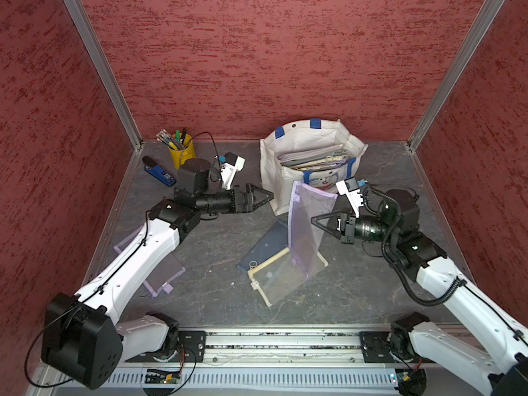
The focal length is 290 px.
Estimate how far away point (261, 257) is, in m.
0.906
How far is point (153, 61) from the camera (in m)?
0.977
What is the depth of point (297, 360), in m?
0.740
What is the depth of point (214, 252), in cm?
92.1
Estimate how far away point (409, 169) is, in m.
1.163
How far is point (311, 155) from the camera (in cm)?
94.7
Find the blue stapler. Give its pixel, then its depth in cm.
(150, 166), 109.1 cm
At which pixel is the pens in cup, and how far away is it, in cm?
(175, 142), 105.0 cm
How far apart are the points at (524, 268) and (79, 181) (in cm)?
125.9
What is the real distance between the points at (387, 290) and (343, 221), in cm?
36.1
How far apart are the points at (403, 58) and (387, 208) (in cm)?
63.2
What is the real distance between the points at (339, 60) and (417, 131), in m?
0.490
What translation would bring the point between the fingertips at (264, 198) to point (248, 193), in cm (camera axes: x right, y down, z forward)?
-3.5, -2.1, -9.2
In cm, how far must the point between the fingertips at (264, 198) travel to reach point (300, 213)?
10.2
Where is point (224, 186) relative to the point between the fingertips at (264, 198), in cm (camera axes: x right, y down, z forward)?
-9.4, -3.4, -4.8
